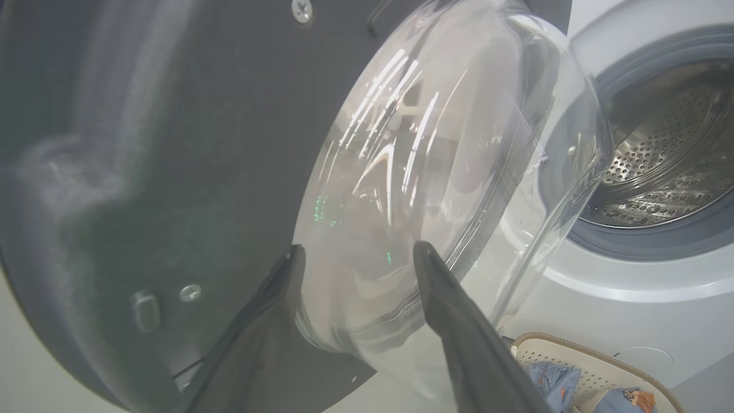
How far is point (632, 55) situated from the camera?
322 mm

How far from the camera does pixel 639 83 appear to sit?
33.0 cm

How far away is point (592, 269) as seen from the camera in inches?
19.03

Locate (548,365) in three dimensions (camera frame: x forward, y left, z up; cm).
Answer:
(49.7, -33.1, -29.6)

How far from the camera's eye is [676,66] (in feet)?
1.017

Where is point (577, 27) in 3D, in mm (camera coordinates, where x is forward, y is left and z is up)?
(310, -243, 195)

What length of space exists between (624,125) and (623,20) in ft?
1.342

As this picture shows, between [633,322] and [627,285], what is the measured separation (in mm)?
93

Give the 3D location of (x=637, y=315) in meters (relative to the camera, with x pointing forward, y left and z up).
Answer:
(0.491, -0.497, -0.209)

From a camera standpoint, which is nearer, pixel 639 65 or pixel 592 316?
pixel 639 65

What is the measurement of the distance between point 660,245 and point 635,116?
0.310 meters

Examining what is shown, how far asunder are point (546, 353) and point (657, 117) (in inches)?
20.50

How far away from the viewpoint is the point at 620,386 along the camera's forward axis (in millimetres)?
461

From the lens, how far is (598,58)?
33.5 centimetres

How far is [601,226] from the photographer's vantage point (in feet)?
1.492

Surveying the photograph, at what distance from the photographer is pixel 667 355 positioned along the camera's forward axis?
0.517m

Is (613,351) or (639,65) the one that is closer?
(639,65)

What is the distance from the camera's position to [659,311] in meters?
0.473

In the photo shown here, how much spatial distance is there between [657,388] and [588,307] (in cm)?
15.4

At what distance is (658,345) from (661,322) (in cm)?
7.3
